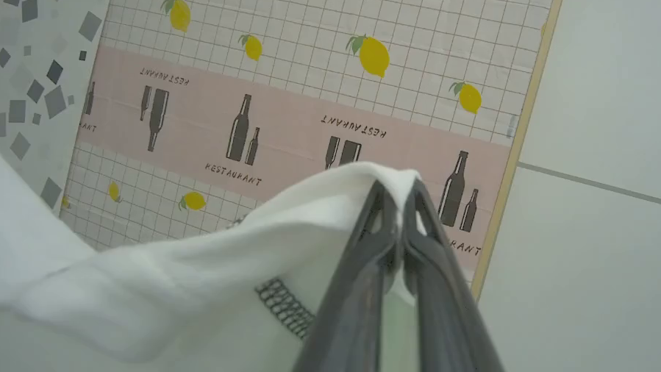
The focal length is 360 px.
Q: Is the surface at (x=59, y=72) further back in the scene than the surface at (x=245, y=157)?
A: yes
Q: So how far away from us is the surface at (x=528, y=84) in this picture in inches? Number only.
A: 30.2
Q: which of the surface at (x=98, y=69) and the surface at (x=266, y=37) does the camera see from farther away
A: surface at (x=98, y=69)
Q: Work out how far the surface at (x=528, y=84) is from the surface at (x=98, y=69). In inches, please. Number only.
A: 48.1
Q: Give me the range from the camera to the surface at (x=432, y=169). In inches, please. Number only.
A: 33.2
